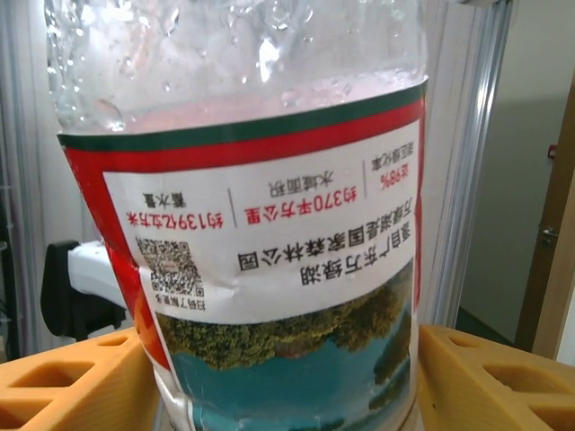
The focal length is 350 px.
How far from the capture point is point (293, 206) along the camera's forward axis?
5.2cm

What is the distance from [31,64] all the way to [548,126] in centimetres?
254.4

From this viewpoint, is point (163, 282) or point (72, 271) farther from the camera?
point (72, 271)

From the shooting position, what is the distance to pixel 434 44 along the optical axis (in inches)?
31.50

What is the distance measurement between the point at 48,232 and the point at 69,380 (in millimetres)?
766

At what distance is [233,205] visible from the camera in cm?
5.1

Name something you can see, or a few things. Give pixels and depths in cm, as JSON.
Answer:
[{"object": "label", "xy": [269, 233], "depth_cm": 5.2}]

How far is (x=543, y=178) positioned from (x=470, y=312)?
1.235 m

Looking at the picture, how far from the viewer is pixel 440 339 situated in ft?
0.263

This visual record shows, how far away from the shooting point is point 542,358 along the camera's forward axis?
0.072 meters

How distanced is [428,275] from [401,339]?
0.938 m

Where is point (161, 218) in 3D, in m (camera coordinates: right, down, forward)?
(-0.019, 0.001, 0.054)

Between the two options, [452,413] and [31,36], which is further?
[31,36]

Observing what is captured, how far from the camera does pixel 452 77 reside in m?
0.826

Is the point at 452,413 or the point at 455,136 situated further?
the point at 455,136

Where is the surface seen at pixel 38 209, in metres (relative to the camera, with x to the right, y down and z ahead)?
(-0.490, -0.007, 0.695)

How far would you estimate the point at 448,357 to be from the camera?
7.4 centimetres

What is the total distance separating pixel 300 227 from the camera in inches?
2.08
